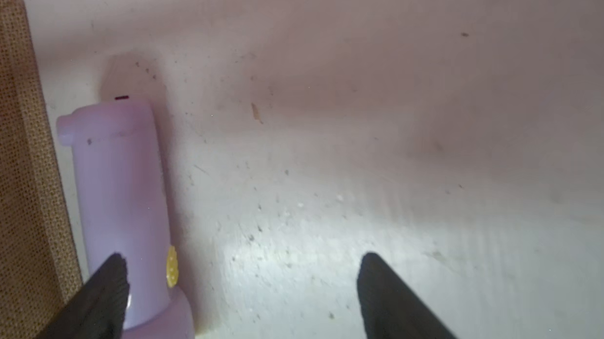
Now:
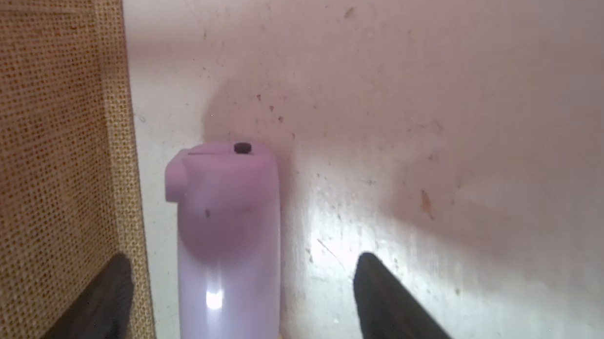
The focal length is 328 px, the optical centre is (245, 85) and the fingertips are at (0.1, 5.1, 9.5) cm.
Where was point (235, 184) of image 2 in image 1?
[111, 117]
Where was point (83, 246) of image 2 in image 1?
[5, 218]
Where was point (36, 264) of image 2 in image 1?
out of view
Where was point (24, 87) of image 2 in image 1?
out of view
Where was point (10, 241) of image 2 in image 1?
out of view
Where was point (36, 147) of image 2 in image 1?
out of view
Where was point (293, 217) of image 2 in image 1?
[175, 153]
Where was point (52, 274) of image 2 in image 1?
out of view
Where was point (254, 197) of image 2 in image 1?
[127, 125]
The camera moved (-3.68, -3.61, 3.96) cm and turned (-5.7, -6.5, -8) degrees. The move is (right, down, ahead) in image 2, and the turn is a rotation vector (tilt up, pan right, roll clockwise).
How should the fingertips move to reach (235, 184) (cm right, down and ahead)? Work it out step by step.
Same point in image 1: (111, 117)
Lens distortion: small
Without the rotation = (111, 117) rotated by (5.7, 6.5, 8) degrees = (152, 68)
Disparity in y = 68 − 184 = -116 px
Pixels from centre = 68 − 85 = -17 px
Depth = (focal length × move down − pixels from centre × move ahead) / disparity = (328 × (-3.61) − (-17) × 3.96) / (-116) = (-1184.08 − (-67.32)) / (-116) = -1116.76 / (-116) = 9.6 cm
Right of the camera ≈ -0.3 cm
Down from the camera ≈ 2.7 cm
Offset = (right, down, depth) − fingertips = (-0.3, 2.7, 9.6) − (0.1, 5.1, 9.5) = (-0.4, -2.4, 0.1) cm
Would closing now pinch that exact spot? no
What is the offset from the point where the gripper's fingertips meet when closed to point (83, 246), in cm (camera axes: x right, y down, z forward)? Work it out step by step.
Same point in image 1: (5, 218)
Lens distortion: small
Without the rotation = (5, 218) rotated by (5.7, 6.5, 8) degrees = (52, 145)
Disparity in y = 145 − 246 = -101 px
Pixels from centre = 145 − 85 = 60 px
Depth = (focal length × move down − pixels from centre × move ahead) / disparity = (328 × (-3.61) − 60 × 3.96) / (-101) = (-1184.08 − 237.6) / (-101) = -1421.68 / (-101) = 14.1 cm
Right of the camera ≈ -7.0 cm
Down from the camera ≈ 6.4 cm
Offset = (right, down, depth) − fingertips = (-7.0, 6.4, 14.1) − (0.1, 5.1, 9.5) = (-7.1, 1.3, 4.6) cm
Would closing now pinch that exact spot? no
